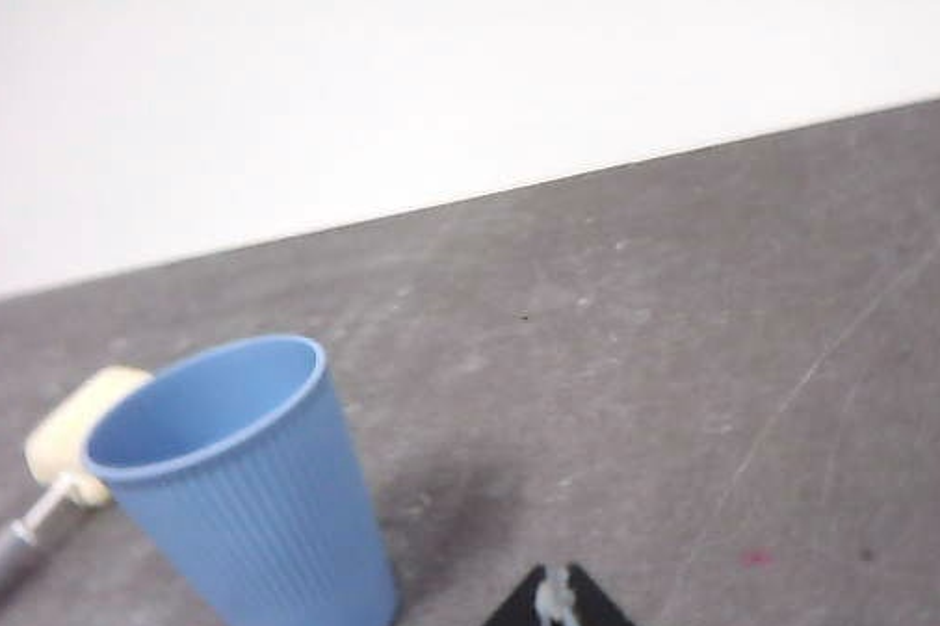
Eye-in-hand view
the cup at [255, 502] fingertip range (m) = 0.16
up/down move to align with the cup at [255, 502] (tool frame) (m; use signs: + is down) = 0.04
